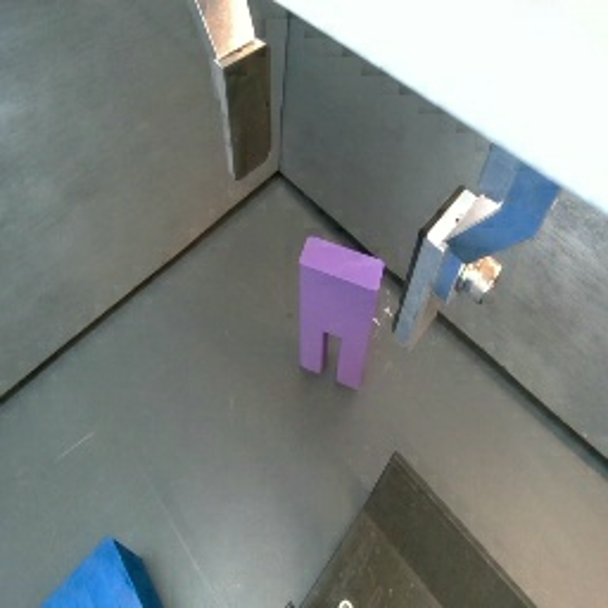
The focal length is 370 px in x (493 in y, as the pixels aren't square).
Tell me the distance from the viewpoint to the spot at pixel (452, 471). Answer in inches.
11.0 in
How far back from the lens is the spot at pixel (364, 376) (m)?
0.317 m
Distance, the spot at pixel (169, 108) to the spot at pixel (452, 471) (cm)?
34.6 cm
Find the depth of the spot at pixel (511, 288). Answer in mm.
305 mm
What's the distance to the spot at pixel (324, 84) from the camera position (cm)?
39.6 cm
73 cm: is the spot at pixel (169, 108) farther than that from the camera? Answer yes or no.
no
